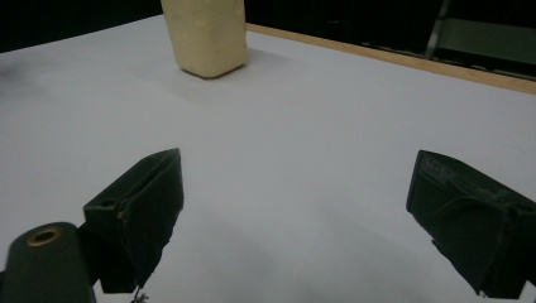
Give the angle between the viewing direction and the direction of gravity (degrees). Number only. 50
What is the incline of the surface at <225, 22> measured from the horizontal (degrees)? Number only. 90
